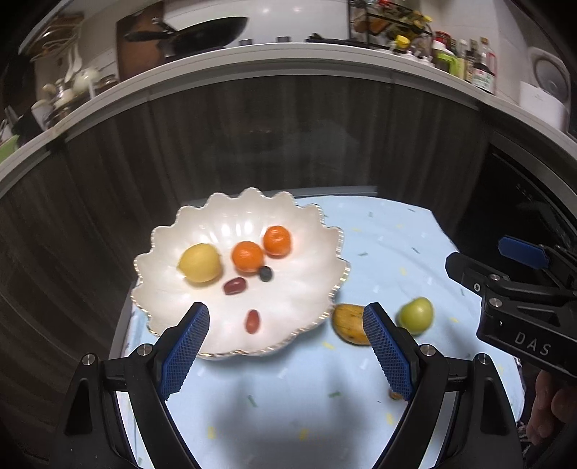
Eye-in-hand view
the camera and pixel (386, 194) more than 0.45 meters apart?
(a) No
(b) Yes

b

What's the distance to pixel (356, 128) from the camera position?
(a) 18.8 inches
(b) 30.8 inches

a

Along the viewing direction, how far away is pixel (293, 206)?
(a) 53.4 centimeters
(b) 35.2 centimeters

b

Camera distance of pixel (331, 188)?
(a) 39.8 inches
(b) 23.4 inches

b

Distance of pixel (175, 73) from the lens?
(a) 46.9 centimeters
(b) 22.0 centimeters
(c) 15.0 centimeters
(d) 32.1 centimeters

d

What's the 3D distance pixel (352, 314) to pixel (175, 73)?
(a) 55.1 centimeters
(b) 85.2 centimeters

a

